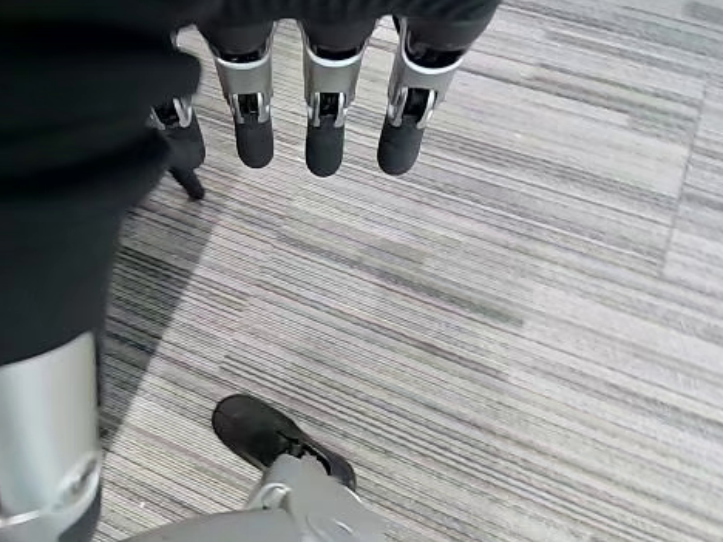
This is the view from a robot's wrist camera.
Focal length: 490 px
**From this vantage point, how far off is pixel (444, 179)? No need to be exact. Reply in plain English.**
The range from the camera to pixel (444, 179) is 67 centimetres.

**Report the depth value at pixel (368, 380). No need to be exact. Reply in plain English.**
From the lens, pixel (368, 380) is about 60 centimetres away.

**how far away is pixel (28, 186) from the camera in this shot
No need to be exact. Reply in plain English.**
The estimated depth of pixel (28, 186) from the camera is 5 centimetres.

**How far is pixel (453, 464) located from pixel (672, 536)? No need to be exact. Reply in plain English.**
Pixel (453, 464) and pixel (672, 536) sit about 24 centimetres from each other.

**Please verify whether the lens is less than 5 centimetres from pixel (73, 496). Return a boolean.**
false

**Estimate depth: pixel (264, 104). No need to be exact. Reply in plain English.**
From where the picture was taken, pixel (264, 104) is about 16 centimetres away.

